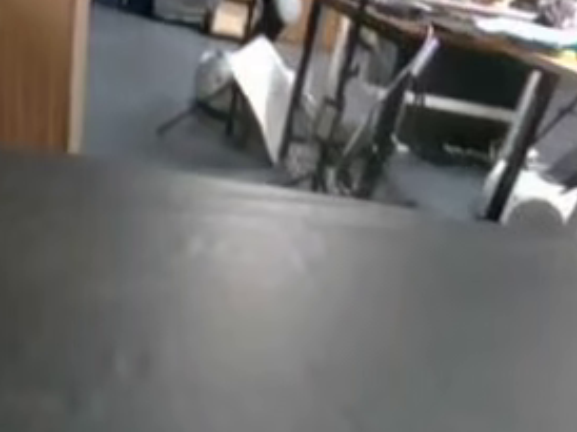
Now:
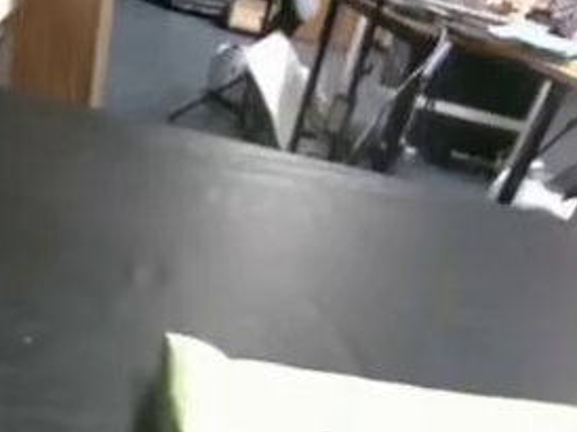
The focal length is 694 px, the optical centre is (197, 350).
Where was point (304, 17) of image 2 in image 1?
[286, 21]
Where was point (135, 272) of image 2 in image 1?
[113, 359]
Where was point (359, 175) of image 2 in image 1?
[351, 206]
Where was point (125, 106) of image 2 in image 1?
[107, 128]
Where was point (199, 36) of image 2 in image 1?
[182, 46]
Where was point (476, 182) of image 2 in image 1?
[471, 175]
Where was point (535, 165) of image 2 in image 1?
[530, 155]
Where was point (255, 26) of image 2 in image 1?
[238, 31]
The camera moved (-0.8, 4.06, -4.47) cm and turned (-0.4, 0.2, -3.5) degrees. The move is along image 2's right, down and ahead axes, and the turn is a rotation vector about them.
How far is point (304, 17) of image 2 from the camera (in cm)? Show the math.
Same point in image 1: (286, 21)
Lens distortion: small
Without the rotation = (286, 21) rotated by (0.4, -0.2, 3.5) degrees = (304, 21)
Parallax in y = 21 - 17 = 4 px, too small to triangulate
Estimated depth ≈ 354.7 cm
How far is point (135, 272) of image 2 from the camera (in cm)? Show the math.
Same point in image 1: (113, 359)
Lens distortion: small
Without the rotation = (113, 359) rotated by (0.4, -0.2, 3.5) degrees = (110, 349)
Parallax in y = 349 - 272 = 77 px
Pixels from centre = 349 - 350 = -1 px
Depth = (focal length * move down - pixels from centre * move ahead) / parallax = (694 * 4.06 - (-1) * (-4.47)) / 77 = (2817.64 - 4.47) / 77 = 2813.17 / 77 = 36.5 cm
